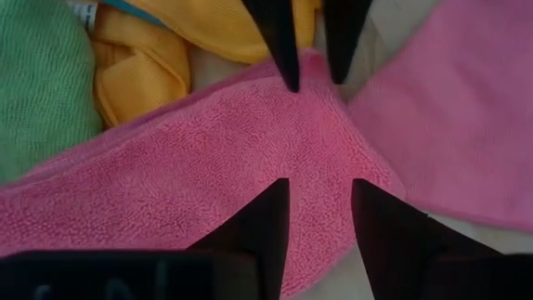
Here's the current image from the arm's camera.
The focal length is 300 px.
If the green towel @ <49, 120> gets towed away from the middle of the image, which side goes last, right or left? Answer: right
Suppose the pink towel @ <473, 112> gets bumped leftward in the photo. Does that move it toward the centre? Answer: yes
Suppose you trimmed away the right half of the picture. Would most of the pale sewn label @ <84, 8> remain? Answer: yes
